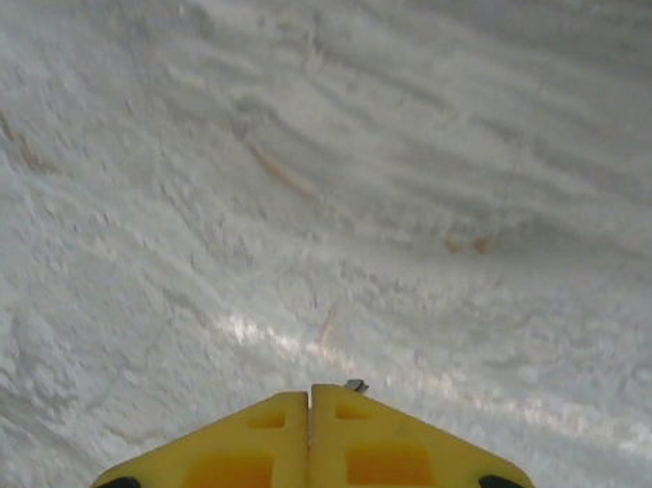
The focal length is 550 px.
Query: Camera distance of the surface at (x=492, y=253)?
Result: 15.6 centimetres
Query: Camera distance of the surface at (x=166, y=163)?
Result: 17.8 centimetres
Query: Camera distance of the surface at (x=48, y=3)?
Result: 17.9 centimetres
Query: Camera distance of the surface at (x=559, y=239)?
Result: 15.1 centimetres
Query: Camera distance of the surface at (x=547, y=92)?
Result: 14.4 centimetres
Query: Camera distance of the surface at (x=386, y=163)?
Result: 15.9 centimetres
